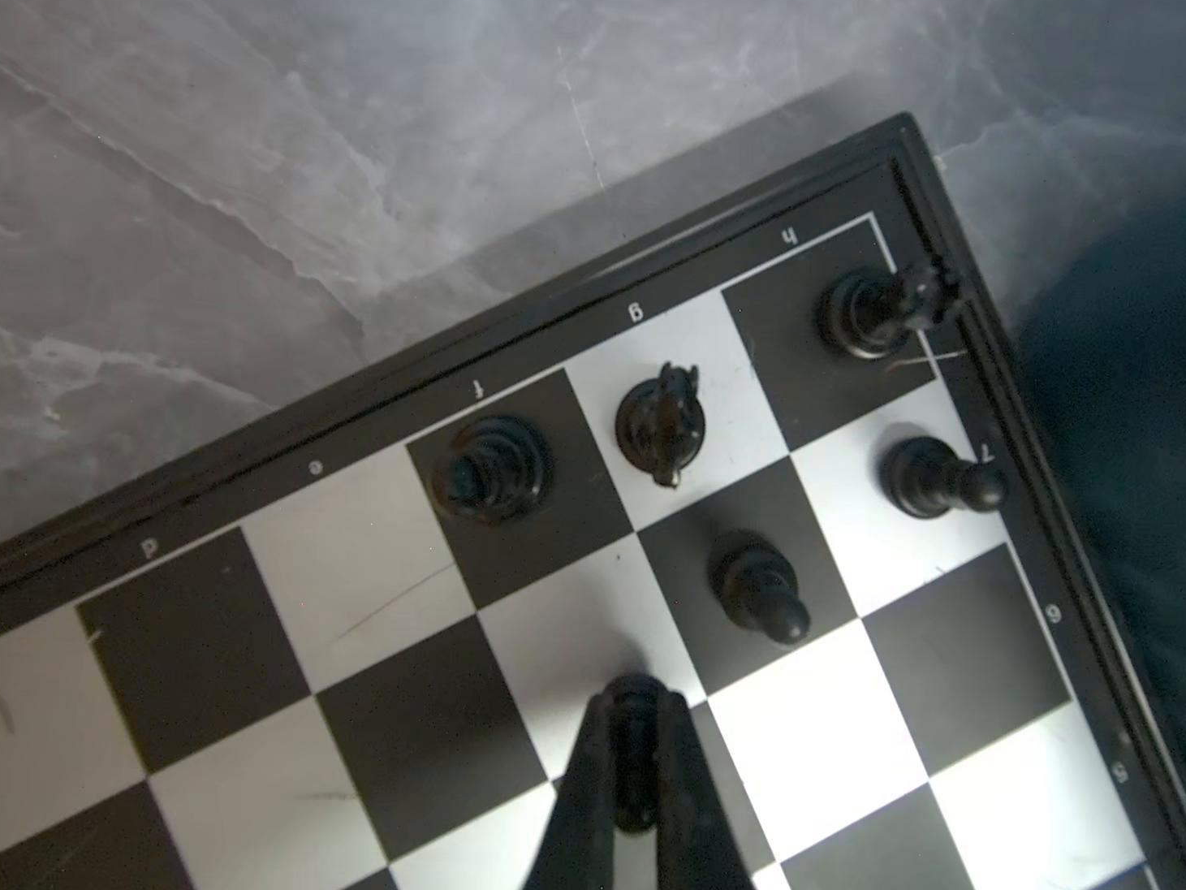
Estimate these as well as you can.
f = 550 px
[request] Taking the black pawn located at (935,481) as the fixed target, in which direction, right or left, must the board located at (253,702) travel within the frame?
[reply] right
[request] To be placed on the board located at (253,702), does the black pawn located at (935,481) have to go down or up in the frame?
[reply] down
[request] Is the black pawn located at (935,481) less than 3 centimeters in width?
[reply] yep
